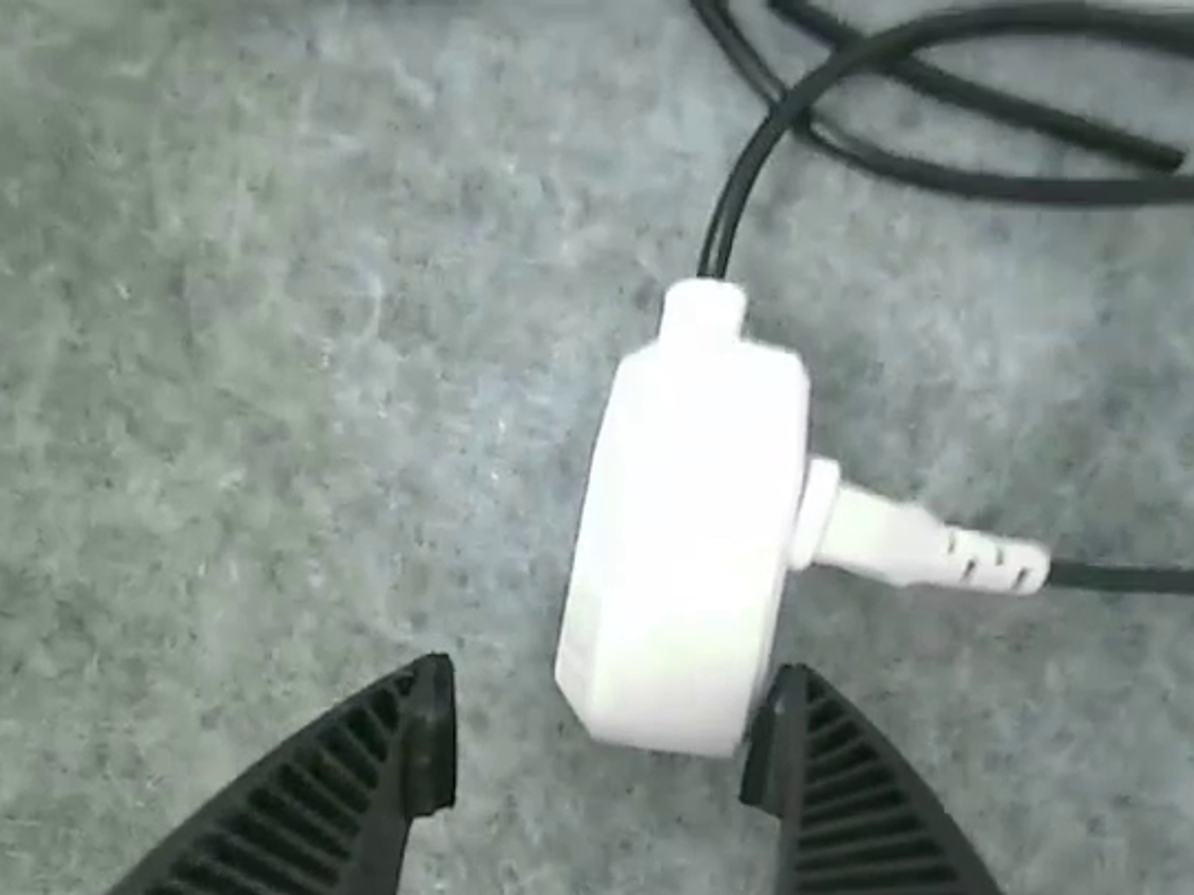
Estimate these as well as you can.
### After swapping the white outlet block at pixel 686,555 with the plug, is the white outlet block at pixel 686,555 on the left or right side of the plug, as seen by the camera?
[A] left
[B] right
B

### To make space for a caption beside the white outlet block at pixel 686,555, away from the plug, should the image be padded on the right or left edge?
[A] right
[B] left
B

